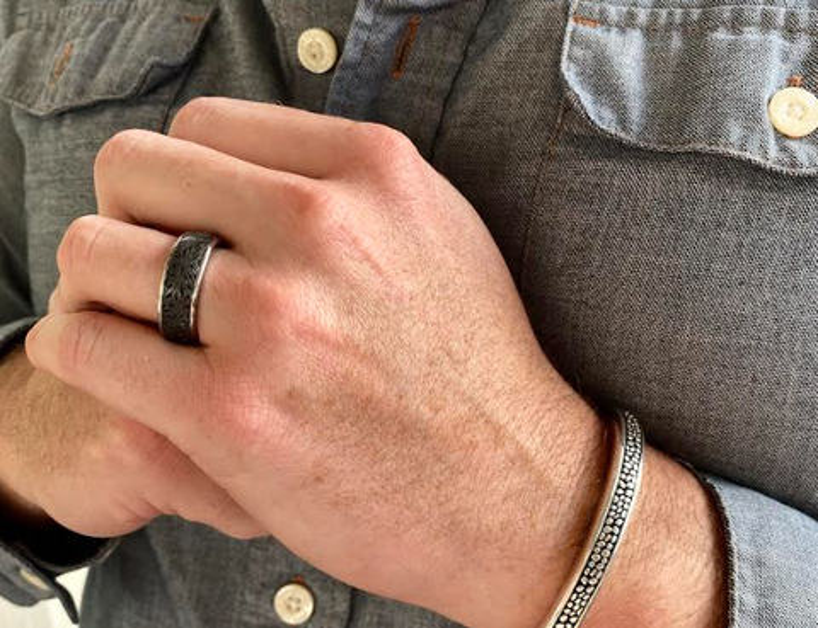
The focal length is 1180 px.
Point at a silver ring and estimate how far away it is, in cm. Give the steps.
Pixel: (183, 286)
Edges: (172, 341), (195, 232)
Apparent span = √((195 − 172)² + (341 − 232)²) = 111 px
Physical span ≈ 2.2 cm
Depth = focal length × physical span / apparent span = 1180 × 2.2 / 111 = 23.4 cm
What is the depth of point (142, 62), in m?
0.296
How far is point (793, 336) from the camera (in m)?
0.243
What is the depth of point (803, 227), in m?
0.241
